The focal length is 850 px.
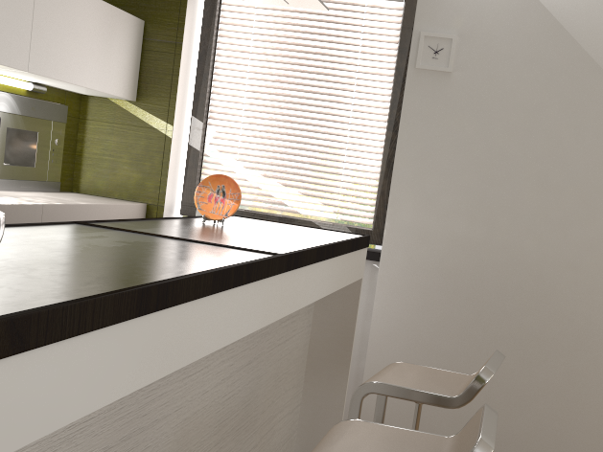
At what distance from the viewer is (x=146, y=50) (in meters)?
4.76

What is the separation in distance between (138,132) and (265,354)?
203 centimetres

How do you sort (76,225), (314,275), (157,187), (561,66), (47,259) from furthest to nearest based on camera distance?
(157,187)
(561,66)
(314,275)
(76,225)
(47,259)

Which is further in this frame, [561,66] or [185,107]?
[185,107]

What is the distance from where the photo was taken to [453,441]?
6.91 feet

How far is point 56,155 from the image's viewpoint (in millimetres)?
4662

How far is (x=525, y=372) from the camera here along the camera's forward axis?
420 centimetres

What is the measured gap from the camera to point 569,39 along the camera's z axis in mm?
4112

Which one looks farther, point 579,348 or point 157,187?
point 157,187

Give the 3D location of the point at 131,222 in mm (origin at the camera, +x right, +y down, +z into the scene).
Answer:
(-562, -9, 2874)

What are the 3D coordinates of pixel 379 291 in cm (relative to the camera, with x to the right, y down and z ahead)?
(40, 34, 437)

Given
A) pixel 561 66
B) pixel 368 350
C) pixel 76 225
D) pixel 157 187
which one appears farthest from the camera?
pixel 157 187

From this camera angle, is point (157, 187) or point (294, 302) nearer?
point (294, 302)

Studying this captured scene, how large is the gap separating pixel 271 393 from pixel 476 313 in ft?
4.46

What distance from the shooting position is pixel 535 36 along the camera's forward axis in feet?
13.6

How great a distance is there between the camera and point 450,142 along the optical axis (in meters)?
4.27

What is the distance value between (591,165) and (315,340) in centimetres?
159

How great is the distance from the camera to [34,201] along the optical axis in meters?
3.82

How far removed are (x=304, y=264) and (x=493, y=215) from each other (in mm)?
1826

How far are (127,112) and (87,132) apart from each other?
26 cm

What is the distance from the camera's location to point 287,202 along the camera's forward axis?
480cm

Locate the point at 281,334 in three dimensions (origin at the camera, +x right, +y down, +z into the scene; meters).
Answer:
(-0.08, 0.43, 3.38)

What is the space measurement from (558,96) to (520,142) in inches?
11.2
